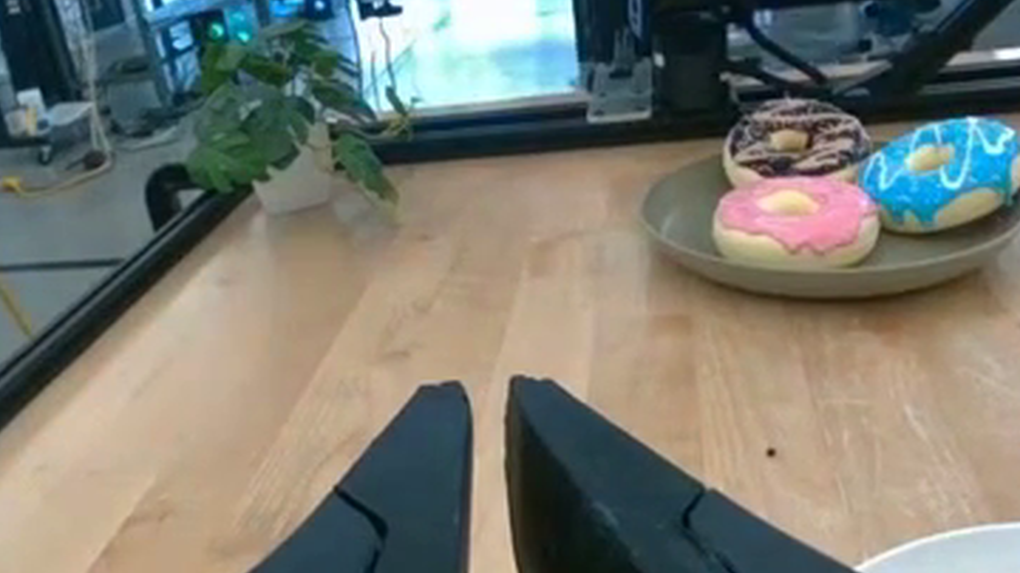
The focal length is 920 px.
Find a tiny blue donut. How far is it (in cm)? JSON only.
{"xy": [944, 174], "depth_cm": 46.1}
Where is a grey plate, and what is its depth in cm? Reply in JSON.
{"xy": [913, 262], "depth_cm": 42.4}
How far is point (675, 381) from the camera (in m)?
0.403
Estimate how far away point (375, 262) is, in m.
0.584
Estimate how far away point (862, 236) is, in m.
0.447
